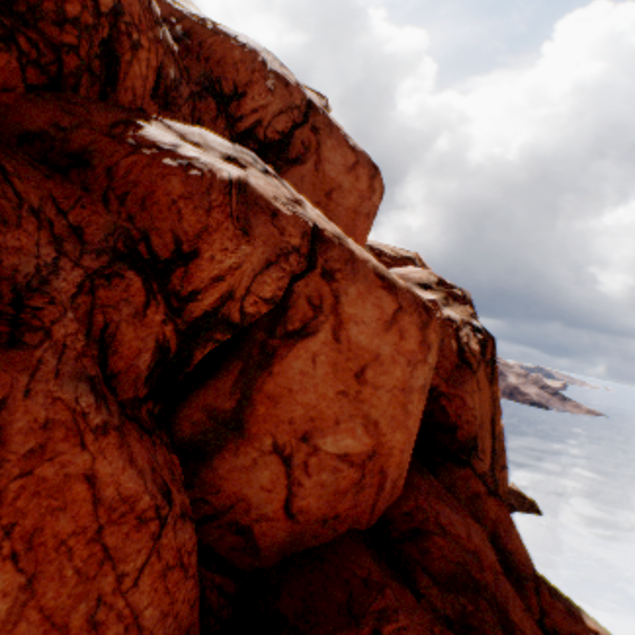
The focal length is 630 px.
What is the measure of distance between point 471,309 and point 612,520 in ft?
90.2

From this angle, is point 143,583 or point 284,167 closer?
point 143,583

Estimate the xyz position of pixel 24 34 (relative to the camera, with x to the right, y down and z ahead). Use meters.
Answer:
(-7.69, -7.44, 15.28)

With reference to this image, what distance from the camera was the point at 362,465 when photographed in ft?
70.9

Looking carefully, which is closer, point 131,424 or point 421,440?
point 131,424

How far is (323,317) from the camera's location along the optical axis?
67.8ft

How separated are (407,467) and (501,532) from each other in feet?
27.0

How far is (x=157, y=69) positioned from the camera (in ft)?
71.9

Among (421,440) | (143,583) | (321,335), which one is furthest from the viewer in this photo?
(421,440)

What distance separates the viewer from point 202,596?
15.9 metres

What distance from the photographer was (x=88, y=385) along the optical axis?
12563mm

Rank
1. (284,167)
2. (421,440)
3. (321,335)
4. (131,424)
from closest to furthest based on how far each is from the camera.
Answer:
(131,424) < (321,335) < (421,440) < (284,167)

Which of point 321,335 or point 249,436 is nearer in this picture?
point 249,436

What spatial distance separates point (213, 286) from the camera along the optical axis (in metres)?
16.3

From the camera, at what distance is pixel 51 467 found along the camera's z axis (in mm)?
11097

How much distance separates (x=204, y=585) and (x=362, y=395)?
797 cm

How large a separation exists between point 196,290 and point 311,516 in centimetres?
899

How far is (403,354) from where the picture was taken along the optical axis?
23268 mm

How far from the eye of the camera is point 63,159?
15.3 metres

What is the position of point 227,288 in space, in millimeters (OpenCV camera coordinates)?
(-2491, -823, 16597)

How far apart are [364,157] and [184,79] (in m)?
13.9

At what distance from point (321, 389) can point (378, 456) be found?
3396 mm

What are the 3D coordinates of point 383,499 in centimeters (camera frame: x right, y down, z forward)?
(220, 638, 2286)
